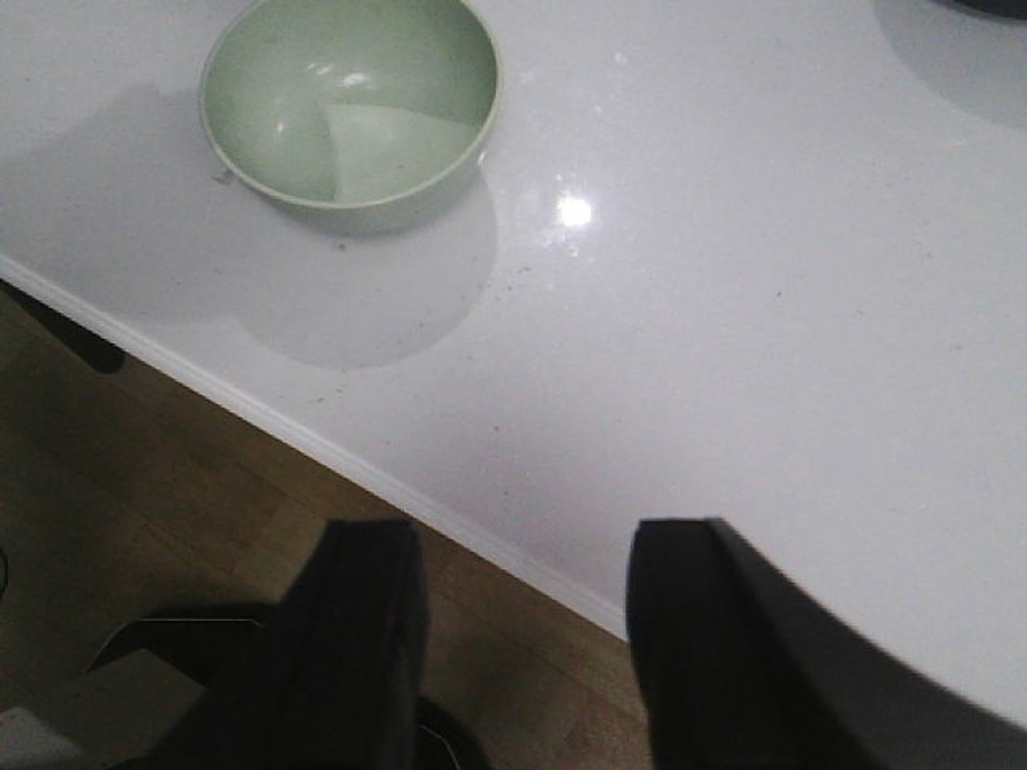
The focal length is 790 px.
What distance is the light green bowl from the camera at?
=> 40.5 cm
